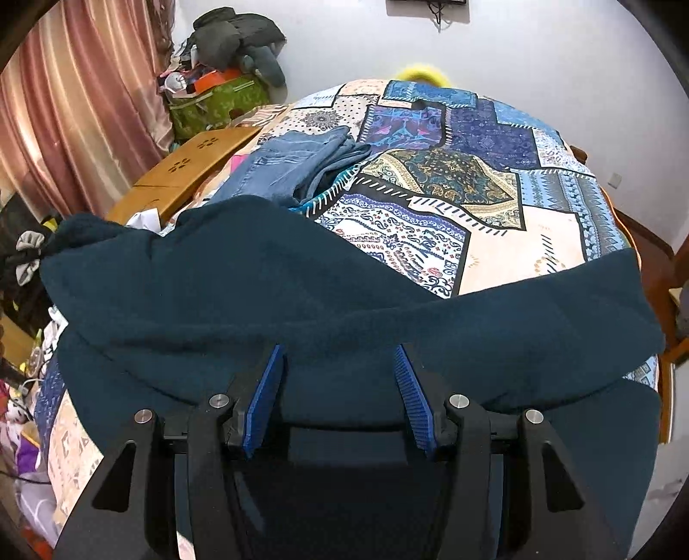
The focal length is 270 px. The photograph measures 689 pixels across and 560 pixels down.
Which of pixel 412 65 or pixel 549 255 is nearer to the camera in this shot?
pixel 549 255

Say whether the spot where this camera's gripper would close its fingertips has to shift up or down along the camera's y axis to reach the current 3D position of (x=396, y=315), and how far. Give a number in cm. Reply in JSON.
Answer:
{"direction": "up", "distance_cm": 2.1}

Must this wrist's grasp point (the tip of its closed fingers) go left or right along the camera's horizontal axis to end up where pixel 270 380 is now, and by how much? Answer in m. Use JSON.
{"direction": "left", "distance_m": 0.026}

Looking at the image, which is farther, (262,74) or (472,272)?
(262,74)

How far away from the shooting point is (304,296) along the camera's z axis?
6.58 inches

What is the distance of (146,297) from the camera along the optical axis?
0.568ft

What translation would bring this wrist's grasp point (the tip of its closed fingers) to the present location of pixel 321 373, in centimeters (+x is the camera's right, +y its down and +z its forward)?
(-0.8, 0.6, -0.5)

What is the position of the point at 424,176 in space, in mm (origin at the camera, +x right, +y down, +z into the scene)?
(121, -150, 332)

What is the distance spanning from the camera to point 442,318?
0.449 ft

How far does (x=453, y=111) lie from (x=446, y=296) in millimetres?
540

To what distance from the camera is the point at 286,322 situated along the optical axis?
0.152 m

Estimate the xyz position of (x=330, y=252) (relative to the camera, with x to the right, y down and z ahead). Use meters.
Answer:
(-0.005, -0.024, 0.193)

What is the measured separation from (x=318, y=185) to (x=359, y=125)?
0.374m

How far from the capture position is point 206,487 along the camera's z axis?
42 millimetres

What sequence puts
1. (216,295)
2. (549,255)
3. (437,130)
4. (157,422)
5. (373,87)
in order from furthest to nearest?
(373,87), (437,130), (549,255), (216,295), (157,422)

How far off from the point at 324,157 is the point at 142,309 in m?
0.286

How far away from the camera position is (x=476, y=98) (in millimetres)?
516

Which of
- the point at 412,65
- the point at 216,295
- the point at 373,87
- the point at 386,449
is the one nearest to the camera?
the point at 386,449

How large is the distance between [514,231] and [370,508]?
1.068 ft

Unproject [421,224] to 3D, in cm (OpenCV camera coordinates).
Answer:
(9.7, -7.0, 29.1)

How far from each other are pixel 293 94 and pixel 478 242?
171.7 centimetres

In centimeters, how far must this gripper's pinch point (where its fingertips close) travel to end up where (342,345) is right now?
0.8

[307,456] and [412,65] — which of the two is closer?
[307,456]

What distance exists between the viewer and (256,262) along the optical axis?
0.622ft

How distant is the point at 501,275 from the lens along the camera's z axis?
23.0 centimetres

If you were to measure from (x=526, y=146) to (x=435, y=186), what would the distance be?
0.999 ft

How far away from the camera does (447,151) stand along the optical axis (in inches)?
14.69
